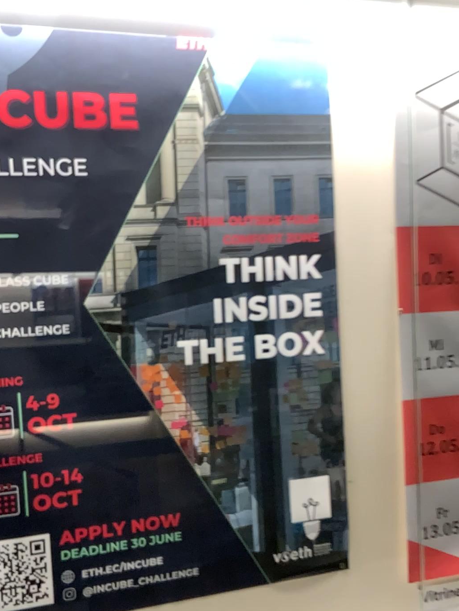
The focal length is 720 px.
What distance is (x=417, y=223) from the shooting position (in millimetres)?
1635

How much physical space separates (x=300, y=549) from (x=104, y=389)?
0.56 metres

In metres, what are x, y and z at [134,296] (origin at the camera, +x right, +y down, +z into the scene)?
(-0.19, -0.02, 1.41)

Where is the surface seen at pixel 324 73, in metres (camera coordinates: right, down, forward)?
(0.20, -0.49, 1.56)

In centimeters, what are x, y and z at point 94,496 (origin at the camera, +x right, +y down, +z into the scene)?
(-27, 38, 139)

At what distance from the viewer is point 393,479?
162 centimetres

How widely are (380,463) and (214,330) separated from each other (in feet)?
1.65

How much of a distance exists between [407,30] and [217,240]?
573mm

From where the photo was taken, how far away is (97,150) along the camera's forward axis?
138 centimetres

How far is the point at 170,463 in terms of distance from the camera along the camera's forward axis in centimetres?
144

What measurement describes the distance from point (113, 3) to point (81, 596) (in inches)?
44.2

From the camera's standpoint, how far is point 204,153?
1.46 meters

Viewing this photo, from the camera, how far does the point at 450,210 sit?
1662 mm

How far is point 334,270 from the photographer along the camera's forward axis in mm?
1562

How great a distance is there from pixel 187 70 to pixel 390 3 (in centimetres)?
42

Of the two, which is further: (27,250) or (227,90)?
(227,90)

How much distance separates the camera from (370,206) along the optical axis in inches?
62.9

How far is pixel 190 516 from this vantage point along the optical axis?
1.46 metres

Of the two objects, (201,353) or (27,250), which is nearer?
(27,250)

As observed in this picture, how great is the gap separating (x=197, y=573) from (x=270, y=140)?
3.00 feet
